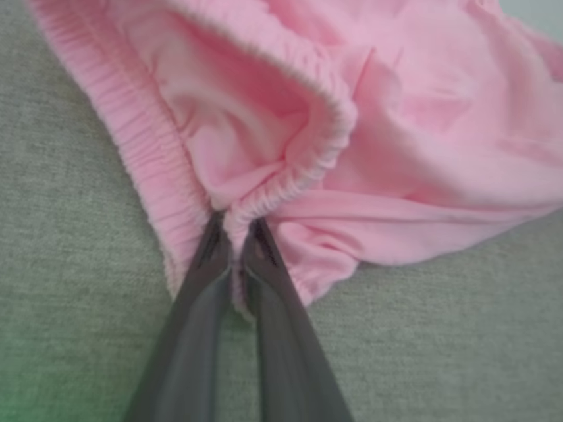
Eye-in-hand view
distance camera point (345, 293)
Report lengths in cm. 10.4 cm
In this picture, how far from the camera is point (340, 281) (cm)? 10.4 cm
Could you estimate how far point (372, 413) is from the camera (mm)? 95 mm
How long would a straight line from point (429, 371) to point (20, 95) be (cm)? 14.8 cm
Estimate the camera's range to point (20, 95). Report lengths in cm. 8.0 cm
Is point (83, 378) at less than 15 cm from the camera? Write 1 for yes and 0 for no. 1
